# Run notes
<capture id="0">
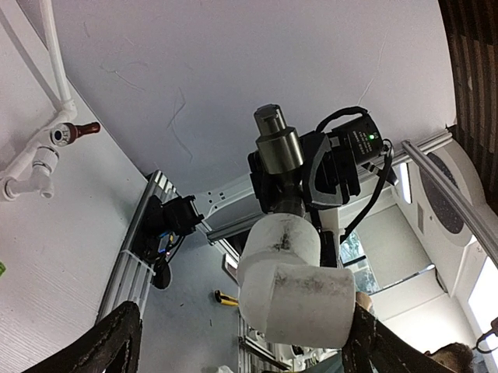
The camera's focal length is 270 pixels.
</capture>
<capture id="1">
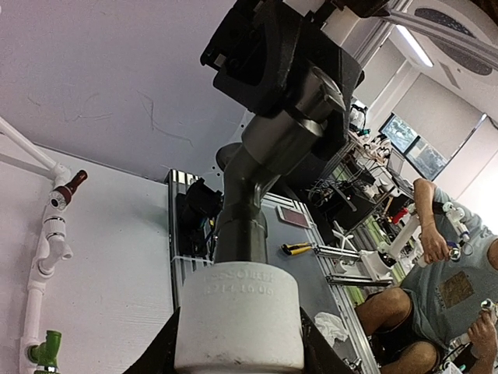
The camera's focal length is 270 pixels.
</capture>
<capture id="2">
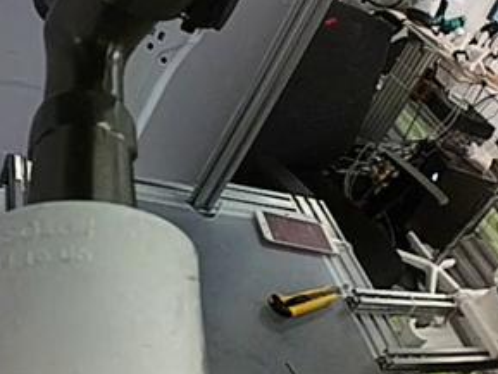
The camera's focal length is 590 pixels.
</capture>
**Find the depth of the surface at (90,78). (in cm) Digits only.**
10.4

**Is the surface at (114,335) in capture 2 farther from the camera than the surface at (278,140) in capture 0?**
Nope.

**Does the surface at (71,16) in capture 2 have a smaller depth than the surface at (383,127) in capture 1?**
Yep.

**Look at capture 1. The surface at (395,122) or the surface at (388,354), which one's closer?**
surface at (388,354)

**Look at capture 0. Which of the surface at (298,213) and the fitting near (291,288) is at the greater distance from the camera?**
surface at (298,213)

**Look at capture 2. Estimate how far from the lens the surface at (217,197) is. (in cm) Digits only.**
91.8

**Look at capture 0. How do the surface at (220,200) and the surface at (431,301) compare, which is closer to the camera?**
surface at (220,200)

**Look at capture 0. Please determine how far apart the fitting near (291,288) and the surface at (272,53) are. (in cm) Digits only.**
59.8

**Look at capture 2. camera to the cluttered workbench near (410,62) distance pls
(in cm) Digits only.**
301.5

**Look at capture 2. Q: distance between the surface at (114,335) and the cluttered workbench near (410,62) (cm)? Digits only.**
314.8

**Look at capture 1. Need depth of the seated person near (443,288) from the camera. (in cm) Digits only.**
75.0

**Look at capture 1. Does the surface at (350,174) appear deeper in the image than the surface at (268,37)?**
Yep.

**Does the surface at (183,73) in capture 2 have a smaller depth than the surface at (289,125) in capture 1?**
Nope.

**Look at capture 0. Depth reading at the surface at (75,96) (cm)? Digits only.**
55.9

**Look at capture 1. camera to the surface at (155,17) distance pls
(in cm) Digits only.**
49.4

